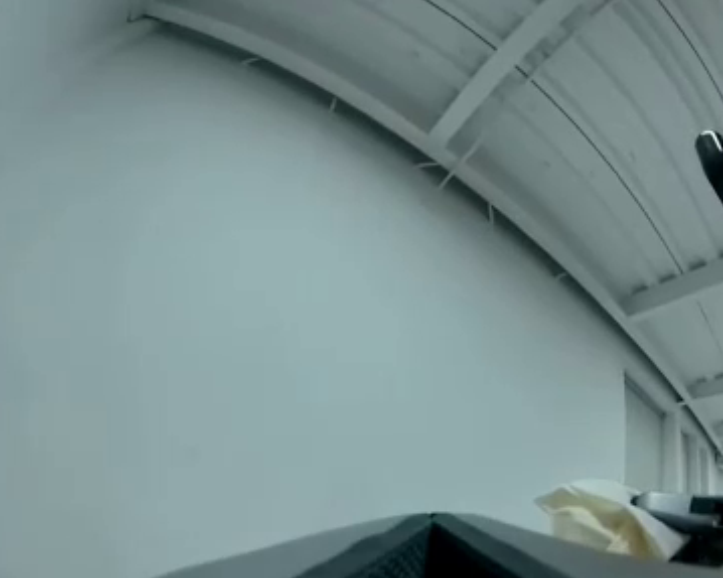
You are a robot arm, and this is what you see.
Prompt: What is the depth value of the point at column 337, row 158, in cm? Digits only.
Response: 120.2

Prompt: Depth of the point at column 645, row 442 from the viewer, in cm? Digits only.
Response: 158.0

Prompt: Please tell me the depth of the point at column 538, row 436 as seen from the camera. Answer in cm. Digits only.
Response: 98.1

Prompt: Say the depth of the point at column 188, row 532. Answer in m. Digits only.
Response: 0.518

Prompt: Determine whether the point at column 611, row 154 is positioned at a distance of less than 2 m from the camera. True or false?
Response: True.

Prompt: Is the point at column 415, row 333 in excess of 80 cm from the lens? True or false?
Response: True.

